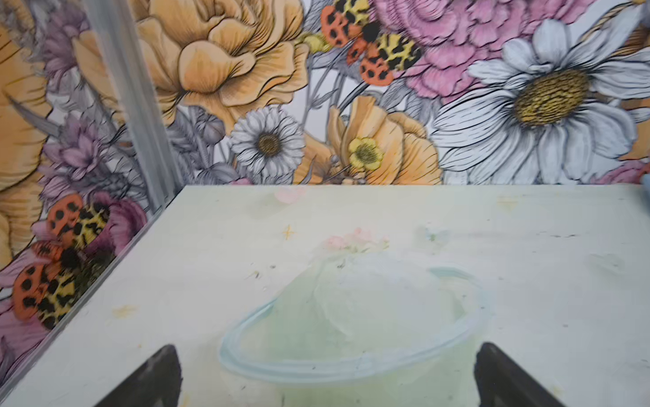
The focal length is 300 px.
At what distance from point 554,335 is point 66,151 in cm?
56.4

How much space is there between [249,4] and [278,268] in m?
0.34

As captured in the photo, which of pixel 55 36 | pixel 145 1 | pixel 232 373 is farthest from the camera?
pixel 145 1

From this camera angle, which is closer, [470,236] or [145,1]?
[470,236]

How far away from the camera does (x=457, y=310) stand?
0.995ft

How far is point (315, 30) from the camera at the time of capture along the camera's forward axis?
42.4 centimetres

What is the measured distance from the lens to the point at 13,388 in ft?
0.86

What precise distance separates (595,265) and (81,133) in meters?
0.65

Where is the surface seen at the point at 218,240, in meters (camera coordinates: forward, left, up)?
(0.407, 0.142, -0.046)

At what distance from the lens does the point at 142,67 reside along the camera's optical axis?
45.6cm

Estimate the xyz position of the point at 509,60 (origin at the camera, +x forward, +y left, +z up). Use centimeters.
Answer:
(42.3, -26.9, 19.4)

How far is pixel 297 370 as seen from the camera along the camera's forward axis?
0.26 m

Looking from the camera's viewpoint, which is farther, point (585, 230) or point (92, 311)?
point (585, 230)

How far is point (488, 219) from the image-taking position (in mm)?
418

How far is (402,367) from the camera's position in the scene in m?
0.26

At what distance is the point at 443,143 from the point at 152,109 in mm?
479

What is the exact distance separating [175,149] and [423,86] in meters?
0.43

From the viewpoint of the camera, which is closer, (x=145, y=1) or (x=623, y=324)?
(x=623, y=324)

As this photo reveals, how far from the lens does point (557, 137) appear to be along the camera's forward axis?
473 millimetres

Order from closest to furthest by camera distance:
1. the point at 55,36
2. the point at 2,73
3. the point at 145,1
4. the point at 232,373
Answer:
1. the point at 232,373
2. the point at 2,73
3. the point at 55,36
4. the point at 145,1

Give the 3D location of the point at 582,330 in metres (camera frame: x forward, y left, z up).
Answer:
(0.280, -0.241, -0.111)

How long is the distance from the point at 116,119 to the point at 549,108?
25.94 inches

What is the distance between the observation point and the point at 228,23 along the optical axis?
0.43 m
